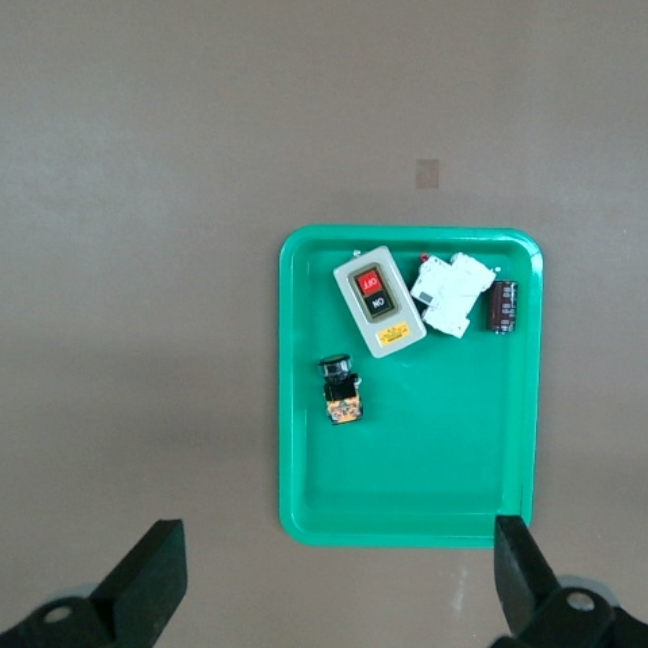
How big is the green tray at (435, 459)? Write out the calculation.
Real size ≈ 33.1 cm
Edge pixels: (407, 546), (411, 227)
Apparent size = √((411 - 407)² + (546 - 227)²) = 319 px
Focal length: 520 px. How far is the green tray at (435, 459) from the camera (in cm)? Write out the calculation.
Distance = focal length · real size / apparent size = 520 · 33.1 / 319 = 54.0 cm
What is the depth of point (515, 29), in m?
0.523
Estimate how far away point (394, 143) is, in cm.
53.4
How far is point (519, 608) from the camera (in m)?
0.122
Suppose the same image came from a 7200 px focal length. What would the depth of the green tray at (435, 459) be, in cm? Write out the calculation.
Distance = focal length · real size / apparent size = 7200 · 33.1 / 319 = 747.1 cm
